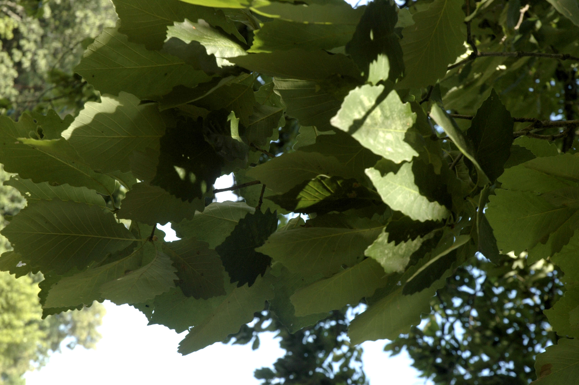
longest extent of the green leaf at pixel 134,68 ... 0.13 meters
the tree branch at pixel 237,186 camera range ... 0.70 meters
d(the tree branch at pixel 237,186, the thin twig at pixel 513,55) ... 0.45 meters
